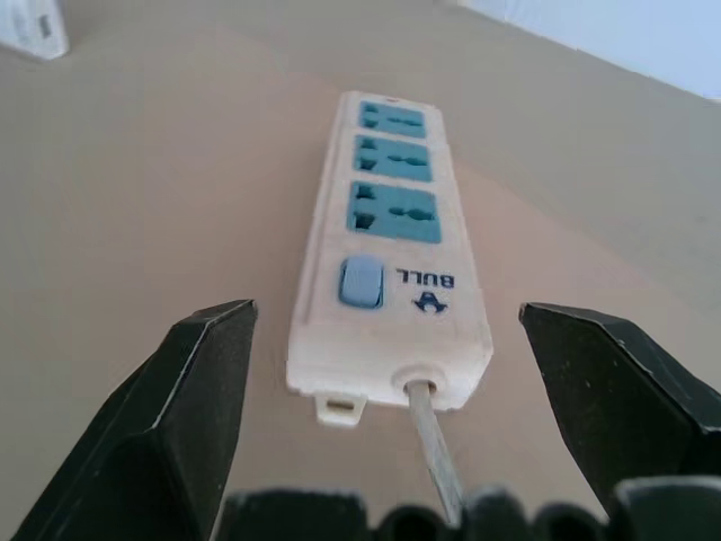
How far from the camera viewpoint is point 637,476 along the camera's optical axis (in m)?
0.066

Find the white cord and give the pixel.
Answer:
(434,457)

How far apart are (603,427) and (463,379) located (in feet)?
0.180

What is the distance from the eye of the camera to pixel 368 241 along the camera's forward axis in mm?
147

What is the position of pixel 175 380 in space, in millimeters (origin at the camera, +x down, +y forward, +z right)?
(16, 64, -26)

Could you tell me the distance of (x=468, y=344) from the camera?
4.92 inches

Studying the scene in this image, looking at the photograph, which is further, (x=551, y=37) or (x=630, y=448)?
(x=551, y=37)

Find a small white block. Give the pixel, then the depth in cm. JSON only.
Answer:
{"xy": [33, 27], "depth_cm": 27.1}

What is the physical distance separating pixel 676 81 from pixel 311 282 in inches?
19.49

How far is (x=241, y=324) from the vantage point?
0.095m

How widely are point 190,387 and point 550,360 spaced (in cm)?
7.1

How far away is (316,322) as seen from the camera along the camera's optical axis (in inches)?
4.79

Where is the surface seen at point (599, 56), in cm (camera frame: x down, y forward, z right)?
(-22.7, 46.8, 26.1)

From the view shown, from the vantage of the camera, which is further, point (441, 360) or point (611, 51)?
point (611, 51)

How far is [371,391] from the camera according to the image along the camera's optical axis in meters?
0.131

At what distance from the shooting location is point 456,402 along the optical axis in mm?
135

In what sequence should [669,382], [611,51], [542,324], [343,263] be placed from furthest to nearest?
[611,51] > [343,263] > [542,324] > [669,382]

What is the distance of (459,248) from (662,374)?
0.306ft

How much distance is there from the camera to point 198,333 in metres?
0.074
